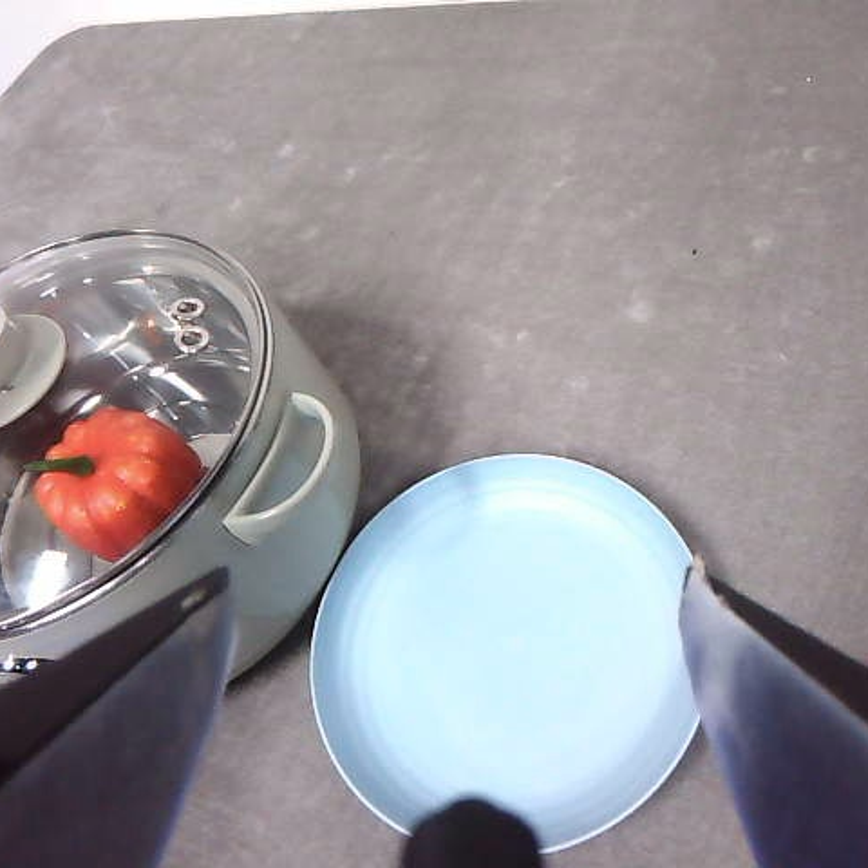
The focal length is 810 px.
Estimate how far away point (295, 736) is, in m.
0.424
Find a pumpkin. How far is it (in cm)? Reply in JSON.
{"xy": [122, 480], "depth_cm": 40.9}
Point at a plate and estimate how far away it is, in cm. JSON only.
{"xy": [510, 641], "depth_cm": 41.7}
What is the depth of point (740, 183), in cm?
54.5
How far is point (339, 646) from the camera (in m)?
0.429
